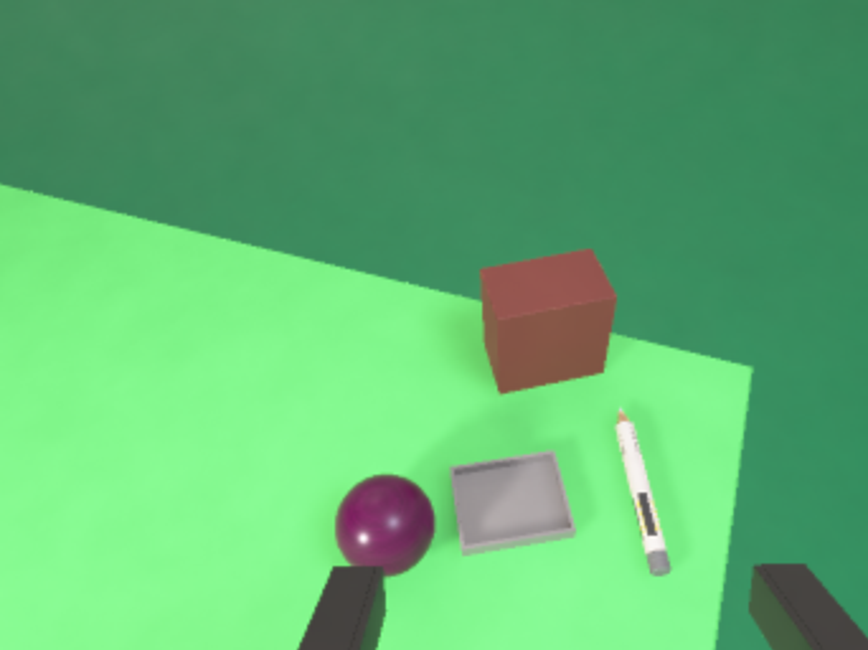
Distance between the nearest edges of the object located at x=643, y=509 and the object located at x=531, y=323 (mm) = 41
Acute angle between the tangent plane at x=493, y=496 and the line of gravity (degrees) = 90
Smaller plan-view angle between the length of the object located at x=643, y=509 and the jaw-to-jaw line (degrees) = 86
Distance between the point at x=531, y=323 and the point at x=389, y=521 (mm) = 175
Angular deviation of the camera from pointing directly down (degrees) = 43
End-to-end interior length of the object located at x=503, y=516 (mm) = 75
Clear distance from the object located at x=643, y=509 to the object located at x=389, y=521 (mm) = 142
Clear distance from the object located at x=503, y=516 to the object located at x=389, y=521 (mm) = 19
